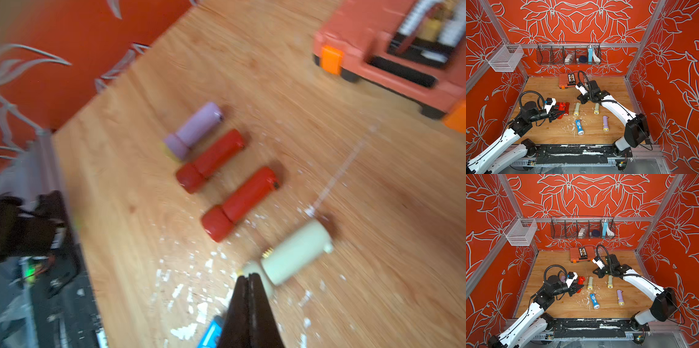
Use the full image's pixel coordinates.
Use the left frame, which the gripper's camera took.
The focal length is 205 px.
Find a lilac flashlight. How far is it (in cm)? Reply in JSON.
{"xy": [196, 129], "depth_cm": 36.5}
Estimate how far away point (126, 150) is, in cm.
44.1
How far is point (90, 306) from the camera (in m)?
0.337
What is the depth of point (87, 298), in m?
0.343
